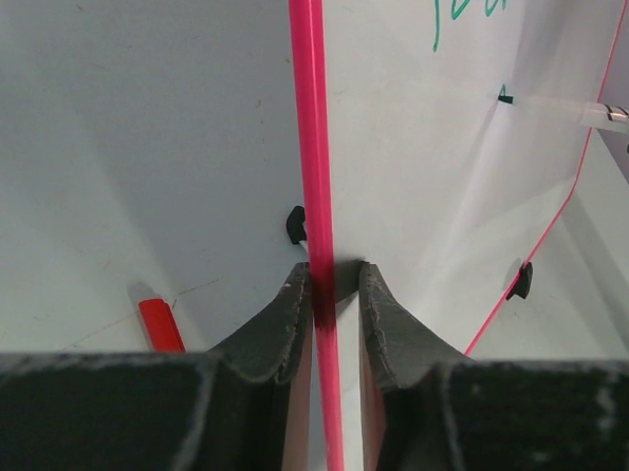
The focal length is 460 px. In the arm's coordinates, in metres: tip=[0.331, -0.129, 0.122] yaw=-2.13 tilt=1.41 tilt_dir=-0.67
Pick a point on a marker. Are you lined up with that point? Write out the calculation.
Marker: pixel (599, 116)
Where the gripper would land if lowered straight down: (209, 349)
Error right in the image ≈ 0.095 m
Error up in the image ≈ 0.074 m
Image right, in the arm's axes = (cos(yaw), sin(yaw)) = (cos(-2.13), sin(-2.13)) = (-0.531, -0.848)
Image up, in the arm's axes = (-sin(yaw), cos(yaw)) = (0.848, -0.531)
Move = error right * image right + error up * image up = 0.095 * (-0.531, -0.848) + 0.074 * (0.848, -0.531) = (0.012, -0.120) m
New position = tip + move = (0.331, -0.129) + (0.012, -0.120) = (0.343, -0.249) m
Length of the move = sqrt(0.012^2 + (-0.120)^2) = 0.121 m
Lined up (within 0.02 m)? 0.121 >= 0.02, so no
